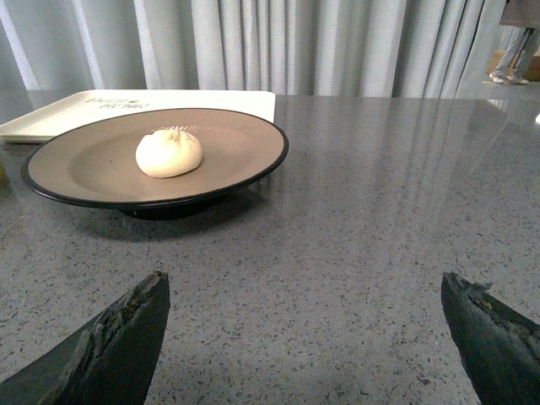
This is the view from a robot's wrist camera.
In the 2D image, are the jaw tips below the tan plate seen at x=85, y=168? yes
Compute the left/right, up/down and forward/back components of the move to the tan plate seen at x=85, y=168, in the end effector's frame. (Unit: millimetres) left 180, down 55, forward 210
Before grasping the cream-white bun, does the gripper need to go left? yes
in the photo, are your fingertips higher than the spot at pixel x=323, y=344 yes
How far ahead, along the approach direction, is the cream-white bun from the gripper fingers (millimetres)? 198
